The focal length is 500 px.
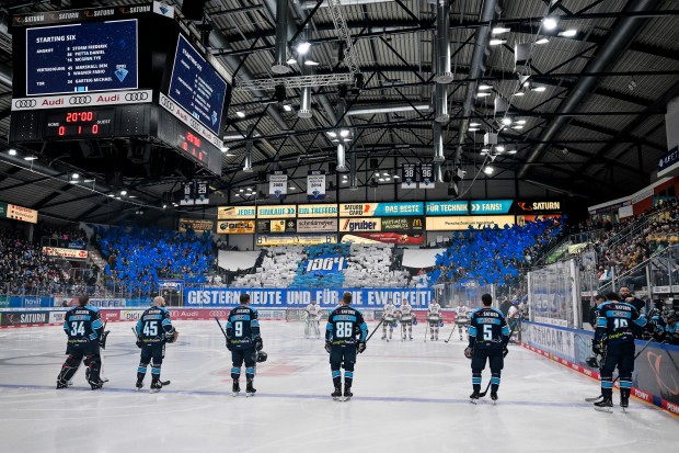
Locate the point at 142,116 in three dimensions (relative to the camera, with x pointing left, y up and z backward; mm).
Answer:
(3096, 1725, -7832)

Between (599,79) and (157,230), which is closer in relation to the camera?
(599,79)

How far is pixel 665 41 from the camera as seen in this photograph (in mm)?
16094

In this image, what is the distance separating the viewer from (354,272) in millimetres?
38469

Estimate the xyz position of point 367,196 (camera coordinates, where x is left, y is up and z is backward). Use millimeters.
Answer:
(-2411, 2553, -42938)

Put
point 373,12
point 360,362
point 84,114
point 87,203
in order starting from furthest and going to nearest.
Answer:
point 87,203
point 373,12
point 360,362
point 84,114

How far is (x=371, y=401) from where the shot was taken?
813cm

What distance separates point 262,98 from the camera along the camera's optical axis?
75.1 feet

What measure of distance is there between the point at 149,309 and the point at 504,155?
31409mm

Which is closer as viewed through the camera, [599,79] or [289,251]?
[599,79]

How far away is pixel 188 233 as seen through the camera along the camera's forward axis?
45000 mm

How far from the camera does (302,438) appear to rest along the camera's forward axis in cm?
587

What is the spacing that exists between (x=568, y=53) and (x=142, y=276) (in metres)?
31.3

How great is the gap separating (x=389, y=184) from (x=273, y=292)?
1585 cm

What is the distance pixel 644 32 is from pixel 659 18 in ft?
3.27

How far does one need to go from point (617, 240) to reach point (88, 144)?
57.6 feet

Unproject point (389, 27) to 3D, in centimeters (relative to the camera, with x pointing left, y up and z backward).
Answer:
(-180, 714, -1792)

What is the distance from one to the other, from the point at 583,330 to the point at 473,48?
1156 centimetres

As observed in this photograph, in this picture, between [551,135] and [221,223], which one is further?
[221,223]

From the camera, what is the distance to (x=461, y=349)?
17172 millimetres

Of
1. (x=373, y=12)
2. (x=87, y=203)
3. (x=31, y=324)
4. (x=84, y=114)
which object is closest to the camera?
(x=84, y=114)

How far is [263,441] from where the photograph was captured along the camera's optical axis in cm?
570

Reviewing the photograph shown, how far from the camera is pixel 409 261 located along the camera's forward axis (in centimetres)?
4125
